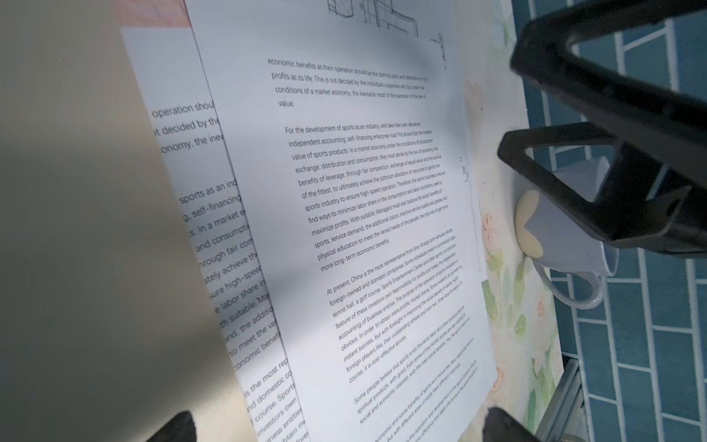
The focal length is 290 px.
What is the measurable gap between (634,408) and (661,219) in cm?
51.7

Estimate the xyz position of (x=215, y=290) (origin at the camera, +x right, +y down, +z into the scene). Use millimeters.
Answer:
(-59, 28, 119)

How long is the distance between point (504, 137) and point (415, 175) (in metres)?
0.066

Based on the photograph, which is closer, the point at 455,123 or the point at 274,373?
the point at 274,373

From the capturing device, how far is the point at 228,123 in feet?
0.433

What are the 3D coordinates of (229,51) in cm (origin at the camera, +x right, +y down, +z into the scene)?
(-5.7, -7.1, 13.7)

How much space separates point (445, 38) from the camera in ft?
0.927

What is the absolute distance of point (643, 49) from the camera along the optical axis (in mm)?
399

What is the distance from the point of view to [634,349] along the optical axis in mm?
437

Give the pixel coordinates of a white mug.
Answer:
(573, 238)

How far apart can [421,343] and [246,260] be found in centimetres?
14.6

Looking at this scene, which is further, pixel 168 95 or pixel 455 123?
pixel 455 123

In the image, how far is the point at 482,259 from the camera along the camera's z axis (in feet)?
0.963

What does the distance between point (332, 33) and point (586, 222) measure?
0.560 feet

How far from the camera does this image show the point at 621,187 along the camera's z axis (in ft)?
0.504

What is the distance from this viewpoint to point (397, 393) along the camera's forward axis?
19.0 cm

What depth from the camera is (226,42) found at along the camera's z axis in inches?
5.37

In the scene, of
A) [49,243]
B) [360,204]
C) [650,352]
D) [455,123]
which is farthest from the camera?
[650,352]
